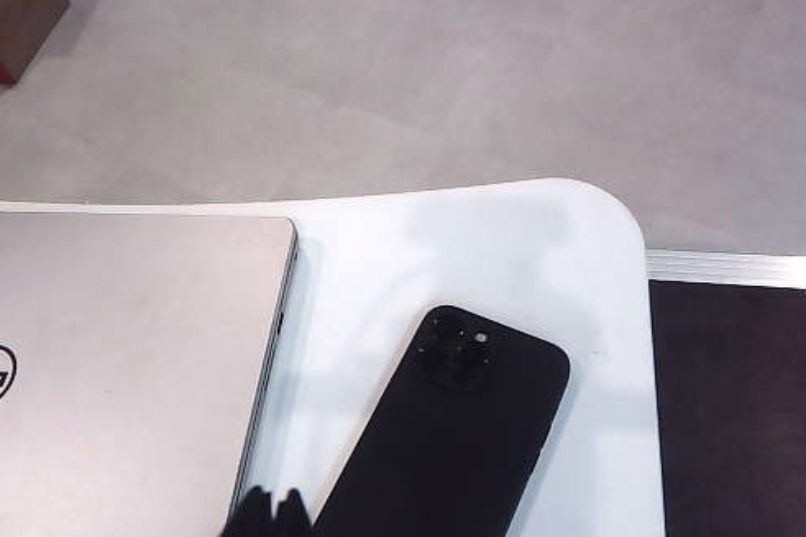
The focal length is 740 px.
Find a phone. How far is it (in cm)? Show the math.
Pixel: (444, 495)
Edge pixels: (356, 445), (514, 513)
Apparent span = sqrt((514 - 356)^2 + (513 - 445)^2) = 172 px
Physical span: about 7.9 cm
Distance from the camera = focal length * physical span / apparent span = 740 * 7.9 / 172 = 34.0 cm
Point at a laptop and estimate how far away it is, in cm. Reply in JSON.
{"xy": [43, 399], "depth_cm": 40.6}
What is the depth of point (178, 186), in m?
1.45
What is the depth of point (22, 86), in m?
1.71
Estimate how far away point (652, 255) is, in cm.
61.5
